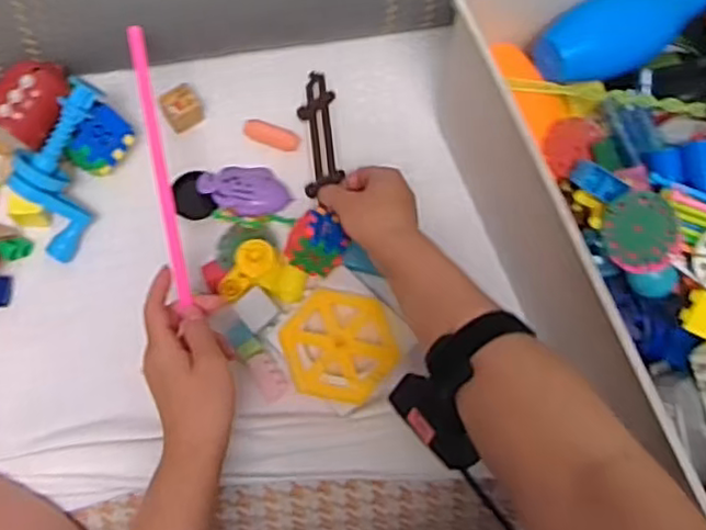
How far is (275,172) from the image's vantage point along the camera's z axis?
2.194 ft

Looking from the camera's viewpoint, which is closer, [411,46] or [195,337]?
[195,337]

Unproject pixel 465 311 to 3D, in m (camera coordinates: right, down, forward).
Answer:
(0.073, 0.030, 0.488)

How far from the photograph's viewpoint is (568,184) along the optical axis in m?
0.567

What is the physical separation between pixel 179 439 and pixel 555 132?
362 millimetres

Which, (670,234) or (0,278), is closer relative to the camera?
(670,234)

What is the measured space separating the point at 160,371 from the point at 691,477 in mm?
337

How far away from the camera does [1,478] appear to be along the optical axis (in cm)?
58.0

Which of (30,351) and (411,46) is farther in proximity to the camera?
(411,46)

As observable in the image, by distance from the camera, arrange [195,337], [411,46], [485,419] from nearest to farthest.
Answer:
[485,419] → [195,337] → [411,46]

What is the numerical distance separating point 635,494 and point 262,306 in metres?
0.327

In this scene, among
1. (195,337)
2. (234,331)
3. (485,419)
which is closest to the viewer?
(485,419)

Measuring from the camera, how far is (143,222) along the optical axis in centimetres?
64.8

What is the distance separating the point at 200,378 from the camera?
485mm

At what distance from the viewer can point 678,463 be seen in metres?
0.457

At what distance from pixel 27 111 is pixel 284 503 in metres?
0.396

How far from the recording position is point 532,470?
1.380 feet

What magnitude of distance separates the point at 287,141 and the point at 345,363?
217 millimetres

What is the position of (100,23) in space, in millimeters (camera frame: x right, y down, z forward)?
(-226, -216, 628)

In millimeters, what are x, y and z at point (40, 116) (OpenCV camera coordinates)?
(-272, -129, 609)

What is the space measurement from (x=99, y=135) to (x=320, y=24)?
0.224 m

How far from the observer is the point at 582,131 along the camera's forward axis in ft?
1.898

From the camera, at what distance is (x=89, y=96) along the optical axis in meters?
0.590
